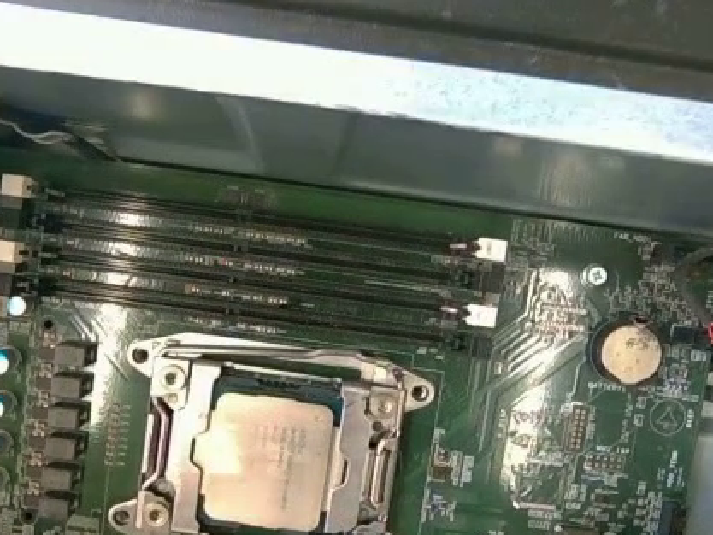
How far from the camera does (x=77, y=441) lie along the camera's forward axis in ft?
0.71

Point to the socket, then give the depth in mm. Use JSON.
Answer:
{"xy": [276, 458], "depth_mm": 218}

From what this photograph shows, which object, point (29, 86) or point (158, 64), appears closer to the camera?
point (158, 64)

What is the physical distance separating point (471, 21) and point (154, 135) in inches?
4.96

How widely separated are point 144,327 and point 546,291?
0.446 ft

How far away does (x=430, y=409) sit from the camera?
0.756ft

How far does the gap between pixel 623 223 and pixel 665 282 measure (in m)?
0.03

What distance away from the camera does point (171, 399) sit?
0.727 ft

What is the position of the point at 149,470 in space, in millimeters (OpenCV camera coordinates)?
(-69, 68, 219)

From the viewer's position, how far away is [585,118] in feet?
0.26

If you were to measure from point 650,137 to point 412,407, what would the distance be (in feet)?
0.53

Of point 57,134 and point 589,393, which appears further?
point 589,393

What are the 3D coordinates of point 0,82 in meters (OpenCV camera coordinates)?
(-0.083, -0.043, 0.154)

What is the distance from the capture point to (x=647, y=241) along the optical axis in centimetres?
23.4

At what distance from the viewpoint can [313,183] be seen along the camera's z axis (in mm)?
221

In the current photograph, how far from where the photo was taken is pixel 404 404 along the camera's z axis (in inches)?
8.87

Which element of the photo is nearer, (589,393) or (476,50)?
(476,50)

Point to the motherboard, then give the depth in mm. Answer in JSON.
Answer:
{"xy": [530, 400], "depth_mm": 233}

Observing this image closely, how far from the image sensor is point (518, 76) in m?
0.08
